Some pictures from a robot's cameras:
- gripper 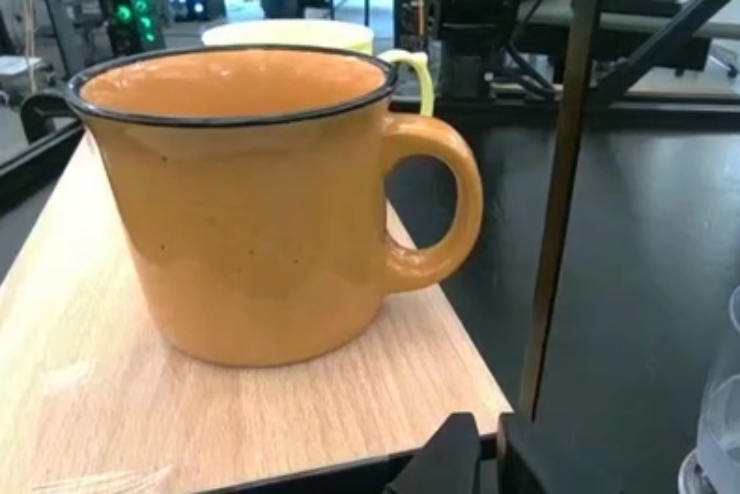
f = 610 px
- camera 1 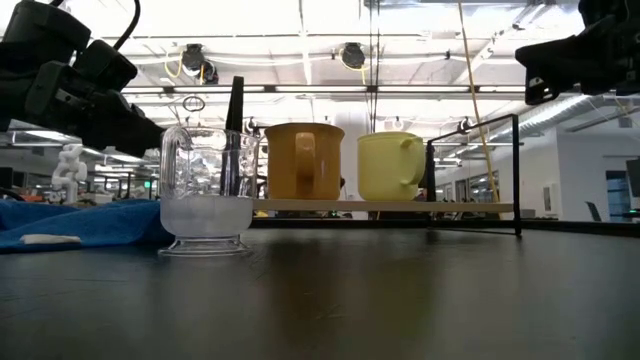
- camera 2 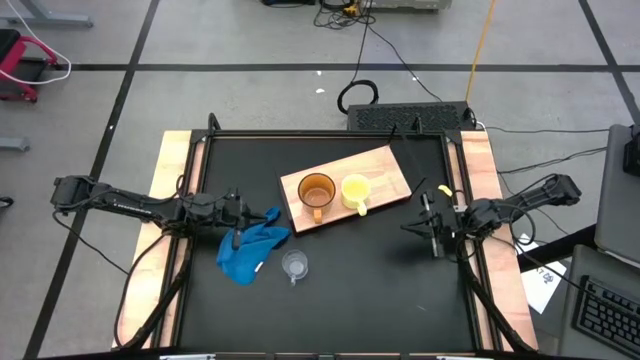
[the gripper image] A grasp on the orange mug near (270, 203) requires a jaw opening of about 119mm.
